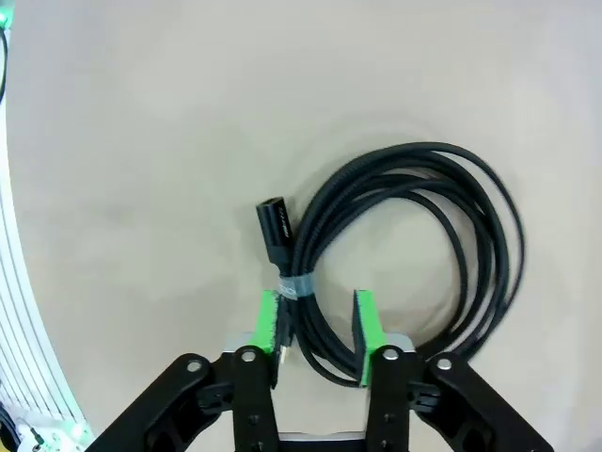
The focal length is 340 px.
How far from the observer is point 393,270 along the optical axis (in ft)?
0.62

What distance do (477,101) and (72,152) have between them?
24.4 cm

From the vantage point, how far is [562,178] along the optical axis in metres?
0.18

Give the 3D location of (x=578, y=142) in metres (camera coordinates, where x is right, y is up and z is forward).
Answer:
(0.188, 0.062, 0.171)

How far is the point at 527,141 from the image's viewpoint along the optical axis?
0.17 m

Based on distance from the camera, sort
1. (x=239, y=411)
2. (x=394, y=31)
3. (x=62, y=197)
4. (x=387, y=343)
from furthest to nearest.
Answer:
(x=62, y=197) → (x=394, y=31) → (x=387, y=343) → (x=239, y=411)

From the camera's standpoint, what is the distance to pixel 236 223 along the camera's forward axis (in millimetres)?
184

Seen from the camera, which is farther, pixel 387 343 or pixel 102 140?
pixel 102 140

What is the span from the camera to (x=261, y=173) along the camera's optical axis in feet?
0.58

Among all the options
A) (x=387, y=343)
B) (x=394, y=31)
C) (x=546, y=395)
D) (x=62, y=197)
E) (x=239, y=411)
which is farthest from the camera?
(x=546, y=395)

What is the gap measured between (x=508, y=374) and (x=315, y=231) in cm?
18.9

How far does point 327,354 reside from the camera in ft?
0.61

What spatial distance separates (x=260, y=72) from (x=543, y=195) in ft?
0.61

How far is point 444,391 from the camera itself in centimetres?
9.1

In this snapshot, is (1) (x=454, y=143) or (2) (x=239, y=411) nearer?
(2) (x=239, y=411)

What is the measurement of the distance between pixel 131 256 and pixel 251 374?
0.428ft

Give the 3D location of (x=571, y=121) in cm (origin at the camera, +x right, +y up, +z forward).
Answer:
(18.0, 7.5, 16.8)

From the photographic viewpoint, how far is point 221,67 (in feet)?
0.54

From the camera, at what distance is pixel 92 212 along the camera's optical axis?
0.18 m

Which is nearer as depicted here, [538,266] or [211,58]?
[211,58]

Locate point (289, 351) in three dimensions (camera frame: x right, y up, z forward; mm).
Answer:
(-8, -73, 202)

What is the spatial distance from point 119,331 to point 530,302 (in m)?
0.28
